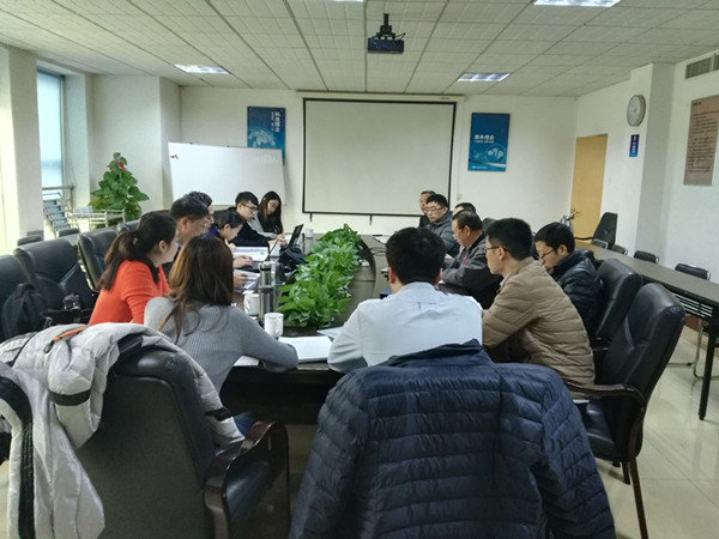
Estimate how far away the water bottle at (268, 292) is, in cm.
299.7
